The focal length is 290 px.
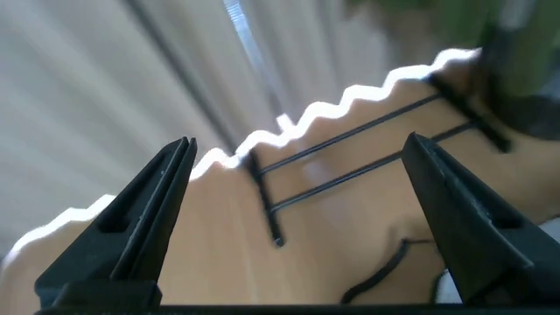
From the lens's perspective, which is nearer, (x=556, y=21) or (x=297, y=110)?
(x=556, y=21)

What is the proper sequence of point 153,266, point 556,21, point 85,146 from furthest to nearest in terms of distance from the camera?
1. point 85,146
2. point 556,21
3. point 153,266

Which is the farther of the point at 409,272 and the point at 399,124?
the point at 399,124

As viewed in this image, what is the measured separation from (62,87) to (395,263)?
104.5 centimetres

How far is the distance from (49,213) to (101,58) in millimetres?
789

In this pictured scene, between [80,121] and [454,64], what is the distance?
1.313 meters

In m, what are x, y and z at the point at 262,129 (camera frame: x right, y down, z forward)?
(-0.055, -0.113, 1.143)

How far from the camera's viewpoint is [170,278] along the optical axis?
977 mm

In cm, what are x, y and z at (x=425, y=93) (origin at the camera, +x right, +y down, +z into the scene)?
(55.0, -23.6, 104.6)

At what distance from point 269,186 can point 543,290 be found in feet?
3.163

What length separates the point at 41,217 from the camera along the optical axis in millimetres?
1168

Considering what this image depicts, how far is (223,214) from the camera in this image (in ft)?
3.437

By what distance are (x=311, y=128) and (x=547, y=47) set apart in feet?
2.318

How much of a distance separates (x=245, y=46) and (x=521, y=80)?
670mm

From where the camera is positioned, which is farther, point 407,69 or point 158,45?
point 407,69

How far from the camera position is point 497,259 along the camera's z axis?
0.317 ft

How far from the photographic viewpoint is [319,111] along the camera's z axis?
1141mm

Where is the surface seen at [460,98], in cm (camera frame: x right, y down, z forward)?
(63.1, -20.1, 96.9)

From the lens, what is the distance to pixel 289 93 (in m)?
1.029

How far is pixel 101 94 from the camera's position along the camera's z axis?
0.844 meters

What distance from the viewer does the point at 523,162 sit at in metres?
0.808

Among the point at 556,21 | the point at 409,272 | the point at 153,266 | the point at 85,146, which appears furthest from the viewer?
the point at 85,146

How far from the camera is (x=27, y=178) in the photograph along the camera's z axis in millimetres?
995
